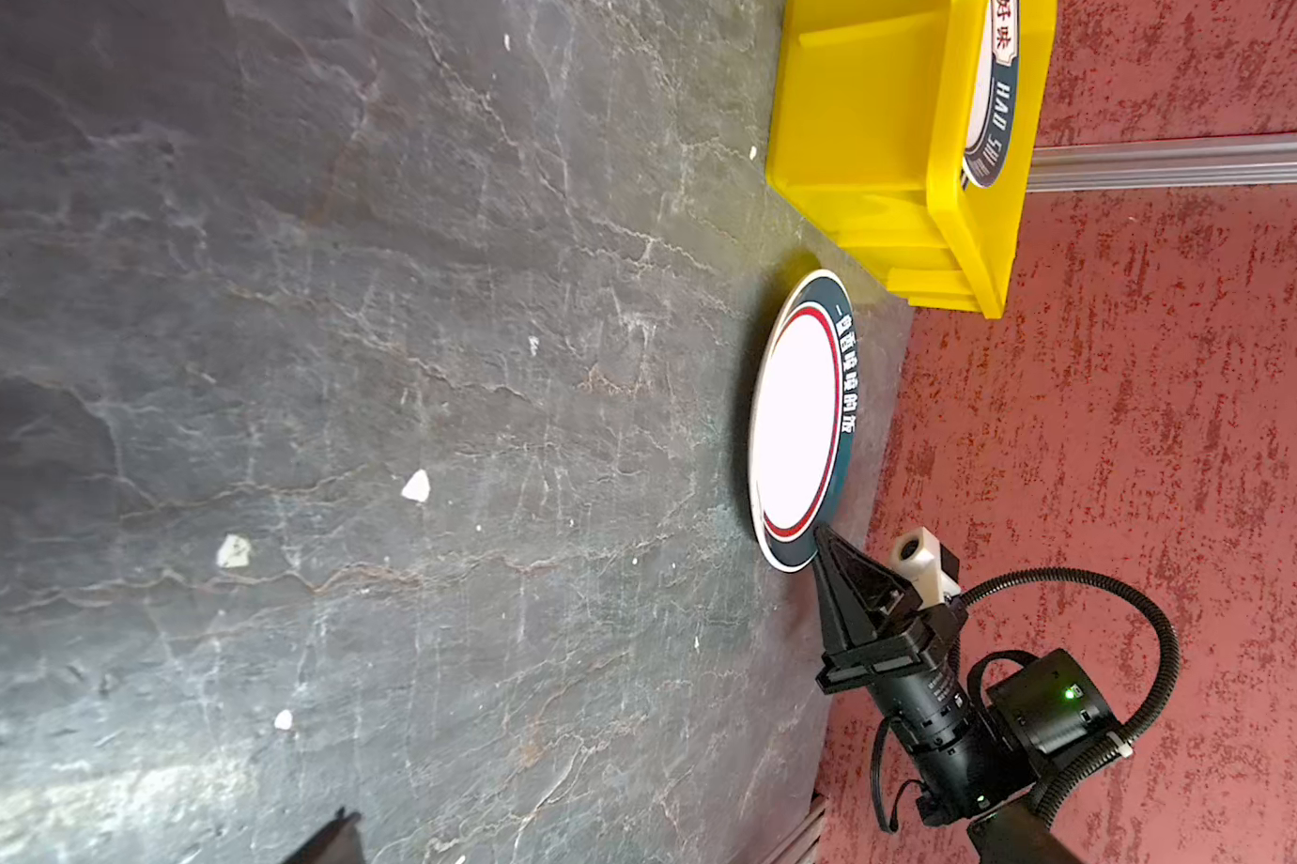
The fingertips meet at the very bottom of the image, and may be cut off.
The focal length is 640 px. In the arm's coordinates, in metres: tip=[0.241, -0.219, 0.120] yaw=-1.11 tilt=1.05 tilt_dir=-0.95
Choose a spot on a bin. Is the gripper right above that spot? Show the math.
Bin: at (923, 15)
Spot straight below the gripper: (249, 640)
Error right in the image ≈ 0.278 m
Error up in the image ≈ 0.173 m
Image right, in the arm's axes = (cos(yaw), sin(yaw)) = (cos(-1.11), sin(-1.11)) = (0.445, -0.896)
Image up, in the arm's axes = (-sin(yaw), cos(yaw)) = (0.896, 0.445)
Move = error right × image right + error up × image up = 0.278 × (0.445, -0.896) + 0.173 × (0.896, 0.445) = (0.279, -0.172) m
Target = tip + move = (0.241, -0.219) + (0.279, -0.172) = (0.520, -0.391) m
Distance to move = √(0.279² + (-0.172)²) = 0.328 m
Lined up (within 0.02 m)? 0.328 ≥ 0.02, so no
